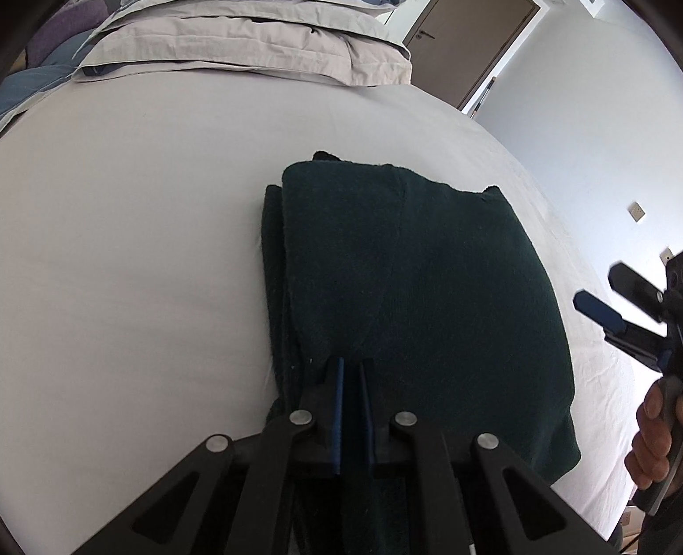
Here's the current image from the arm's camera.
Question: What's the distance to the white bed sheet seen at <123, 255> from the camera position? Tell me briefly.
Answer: It's 12 cm away.

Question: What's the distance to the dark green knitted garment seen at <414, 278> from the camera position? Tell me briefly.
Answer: It's 14 cm away.

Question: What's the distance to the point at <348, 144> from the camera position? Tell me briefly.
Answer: It's 28 cm away.

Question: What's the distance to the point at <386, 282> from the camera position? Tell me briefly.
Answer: It's 13 cm away.

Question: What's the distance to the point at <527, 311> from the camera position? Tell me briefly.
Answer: It's 16 cm away.

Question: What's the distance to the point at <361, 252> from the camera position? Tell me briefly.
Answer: It's 14 cm away.

